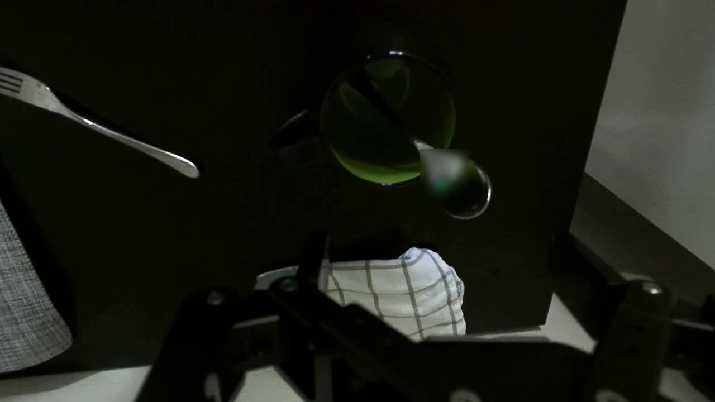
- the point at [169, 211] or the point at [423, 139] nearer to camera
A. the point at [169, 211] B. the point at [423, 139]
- B.
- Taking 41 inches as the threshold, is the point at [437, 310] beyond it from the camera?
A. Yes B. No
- B.
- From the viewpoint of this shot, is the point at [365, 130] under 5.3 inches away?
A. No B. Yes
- A.
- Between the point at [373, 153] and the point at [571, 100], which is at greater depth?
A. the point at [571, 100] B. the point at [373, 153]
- A.
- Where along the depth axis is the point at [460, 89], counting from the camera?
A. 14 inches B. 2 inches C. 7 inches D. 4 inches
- A.
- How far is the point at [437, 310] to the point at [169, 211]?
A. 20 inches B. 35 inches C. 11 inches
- C.
